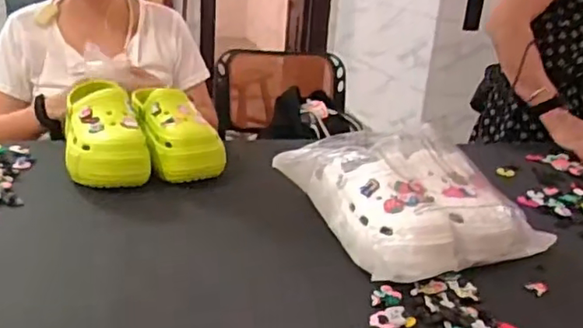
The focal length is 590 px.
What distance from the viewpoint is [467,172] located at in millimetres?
838

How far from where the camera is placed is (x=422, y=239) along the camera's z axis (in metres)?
0.691

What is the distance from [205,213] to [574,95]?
38.53 inches

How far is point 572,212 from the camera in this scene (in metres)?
0.971

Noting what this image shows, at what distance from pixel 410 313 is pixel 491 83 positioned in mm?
1018

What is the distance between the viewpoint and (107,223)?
78.6cm

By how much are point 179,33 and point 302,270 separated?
2.898 feet

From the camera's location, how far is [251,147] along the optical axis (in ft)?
3.548

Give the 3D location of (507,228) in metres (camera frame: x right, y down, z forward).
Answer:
(0.275, 0.083, 0.761)

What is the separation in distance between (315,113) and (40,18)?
3.300ft

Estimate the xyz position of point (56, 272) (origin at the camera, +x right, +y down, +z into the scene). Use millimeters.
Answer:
(-263, 121, 661)

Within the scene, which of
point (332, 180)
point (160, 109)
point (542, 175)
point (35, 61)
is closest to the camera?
point (332, 180)

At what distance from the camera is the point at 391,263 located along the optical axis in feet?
2.239

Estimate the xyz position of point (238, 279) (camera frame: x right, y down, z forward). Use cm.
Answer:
(-5.7, 12.6, 64.5)

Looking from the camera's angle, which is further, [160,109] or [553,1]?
[553,1]

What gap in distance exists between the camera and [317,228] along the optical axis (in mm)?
821

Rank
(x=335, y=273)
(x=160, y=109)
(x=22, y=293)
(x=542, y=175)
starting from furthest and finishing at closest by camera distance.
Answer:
(x=542, y=175)
(x=160, y=109)
(x=335, y=273)
(x=22, y=293)

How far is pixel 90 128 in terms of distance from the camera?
0.903m

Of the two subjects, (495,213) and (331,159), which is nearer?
(495,213)

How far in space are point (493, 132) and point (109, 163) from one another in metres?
0.989

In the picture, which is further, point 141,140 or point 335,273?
point 141,140

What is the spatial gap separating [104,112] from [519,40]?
877mm

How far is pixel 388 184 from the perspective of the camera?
2.484 ft
